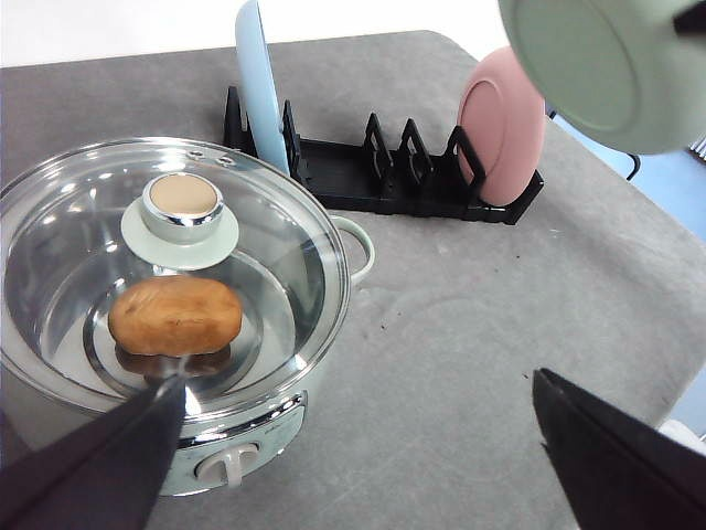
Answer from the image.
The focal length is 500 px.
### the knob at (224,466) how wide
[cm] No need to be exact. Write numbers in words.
four centimetres

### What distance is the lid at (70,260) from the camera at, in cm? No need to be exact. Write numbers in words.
thirty-nine centimetres

